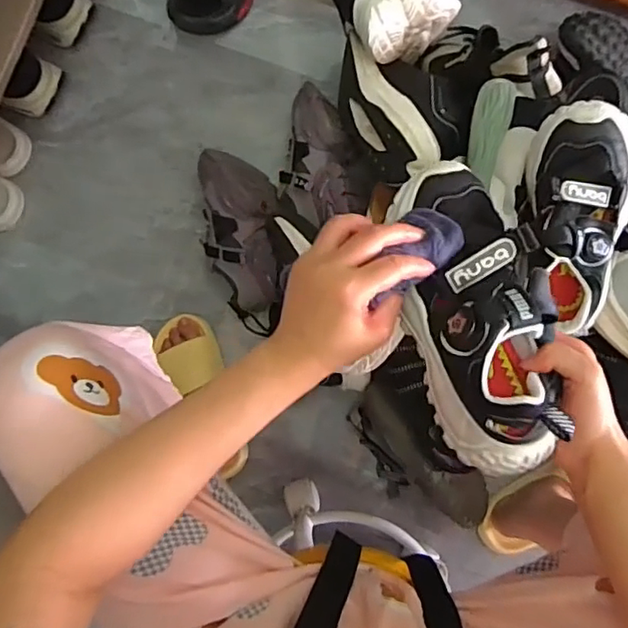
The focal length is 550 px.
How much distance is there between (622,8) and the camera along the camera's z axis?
86.6cm

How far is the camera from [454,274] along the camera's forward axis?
0.400 m

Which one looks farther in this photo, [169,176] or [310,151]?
[169,176]

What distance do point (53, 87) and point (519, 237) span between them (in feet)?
2.538

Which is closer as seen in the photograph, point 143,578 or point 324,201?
point 143,578

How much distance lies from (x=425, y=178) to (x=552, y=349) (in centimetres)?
15.9

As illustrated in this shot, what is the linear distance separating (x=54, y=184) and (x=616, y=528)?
0.868 metres

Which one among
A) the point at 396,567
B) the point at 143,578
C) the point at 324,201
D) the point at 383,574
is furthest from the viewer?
the point at 324,201

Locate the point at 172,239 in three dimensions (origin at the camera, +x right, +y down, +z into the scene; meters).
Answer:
(-0.225, -0.117, 0.878)

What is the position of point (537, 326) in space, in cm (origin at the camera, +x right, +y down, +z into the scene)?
(15.4, 0.8, 37.8)

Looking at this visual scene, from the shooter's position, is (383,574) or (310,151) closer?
(383,574)

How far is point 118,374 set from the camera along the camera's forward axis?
1.391 ft

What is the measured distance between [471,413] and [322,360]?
0.368 ft

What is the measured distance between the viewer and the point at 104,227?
0.874 metres

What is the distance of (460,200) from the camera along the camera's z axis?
0.422 metres

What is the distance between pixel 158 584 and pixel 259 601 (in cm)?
9.1

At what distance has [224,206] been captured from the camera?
77.1 centimetres

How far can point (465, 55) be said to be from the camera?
73.2cm

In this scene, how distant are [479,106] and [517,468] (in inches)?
16.28

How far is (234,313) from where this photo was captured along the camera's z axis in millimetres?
830

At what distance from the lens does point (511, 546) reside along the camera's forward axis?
77.2 cm

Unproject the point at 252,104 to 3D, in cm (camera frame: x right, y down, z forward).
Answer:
(-9.4, -32.1, 85.4)

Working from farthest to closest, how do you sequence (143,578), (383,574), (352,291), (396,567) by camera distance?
(396,567), (383,574), (143,578), (352,291)
